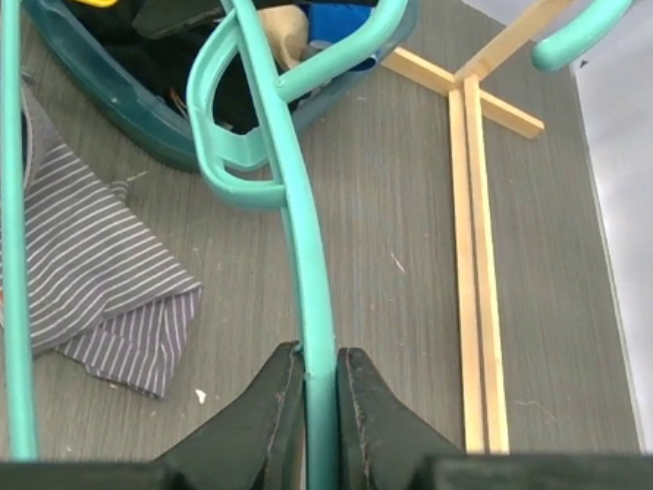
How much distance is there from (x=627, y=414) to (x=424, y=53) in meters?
0.48

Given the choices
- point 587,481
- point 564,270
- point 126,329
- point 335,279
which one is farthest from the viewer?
point 564,270

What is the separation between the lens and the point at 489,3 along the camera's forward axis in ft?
3.09

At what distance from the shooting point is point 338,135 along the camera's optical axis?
2.122ft

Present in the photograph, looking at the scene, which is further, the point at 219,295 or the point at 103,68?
the point at 219,295

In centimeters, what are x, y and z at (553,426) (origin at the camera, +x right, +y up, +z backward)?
(23.3, -18.6, -63.6)

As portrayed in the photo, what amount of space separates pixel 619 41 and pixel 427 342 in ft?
1.97

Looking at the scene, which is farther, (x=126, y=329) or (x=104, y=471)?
(x=126, y=329)

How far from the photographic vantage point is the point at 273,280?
0.53m

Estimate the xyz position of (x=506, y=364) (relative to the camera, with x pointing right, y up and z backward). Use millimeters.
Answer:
(183, -122, -637)

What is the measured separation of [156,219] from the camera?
503 mm

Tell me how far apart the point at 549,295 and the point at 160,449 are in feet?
1.55

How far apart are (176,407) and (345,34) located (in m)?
0.32

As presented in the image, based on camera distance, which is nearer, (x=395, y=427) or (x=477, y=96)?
(x=395, y=427)

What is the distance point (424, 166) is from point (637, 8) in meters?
0.47

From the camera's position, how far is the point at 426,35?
79.9 centimetres

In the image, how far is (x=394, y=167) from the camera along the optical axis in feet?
2.19

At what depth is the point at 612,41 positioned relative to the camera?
0.94 metres

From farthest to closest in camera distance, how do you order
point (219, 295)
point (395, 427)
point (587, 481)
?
point (219, 295)
point (395, 427)
point (587, 481)

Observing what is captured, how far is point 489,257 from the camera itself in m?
0.62

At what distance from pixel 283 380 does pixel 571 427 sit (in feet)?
2.02

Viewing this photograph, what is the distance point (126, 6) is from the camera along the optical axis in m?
0.46

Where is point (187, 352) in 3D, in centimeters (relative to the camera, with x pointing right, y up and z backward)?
(-10.4, -8.1, -47.0)
